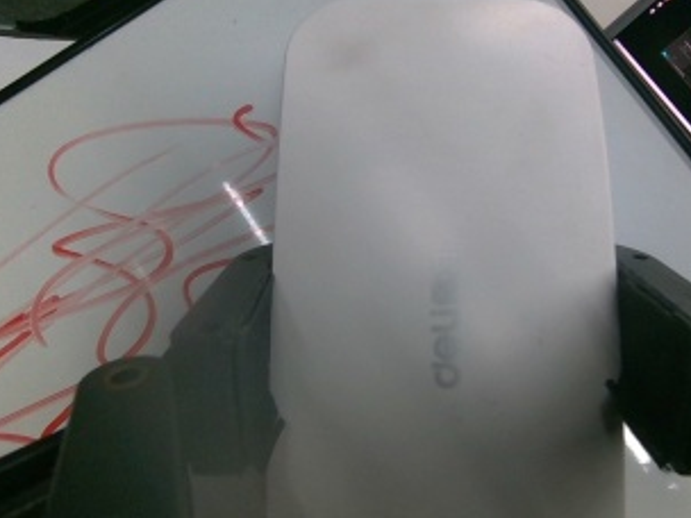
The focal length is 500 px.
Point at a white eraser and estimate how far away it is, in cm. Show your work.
Location: (446, 255)
Edge pixels: (273, 257), (614, 257)
Apparent span = 614 - 273 = 341 px
Actual span: about 6.0 cm
Depth = focal length * actual span / apparent span = 500 * 6.0 / 341 = 8.8 cm
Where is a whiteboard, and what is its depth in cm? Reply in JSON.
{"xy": [60, 110], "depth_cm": 12.2}
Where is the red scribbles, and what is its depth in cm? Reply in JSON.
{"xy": [103, 255], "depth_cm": 11.8}
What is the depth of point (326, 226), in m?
0.088
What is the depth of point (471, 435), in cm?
8.2
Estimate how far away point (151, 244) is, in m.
0.118
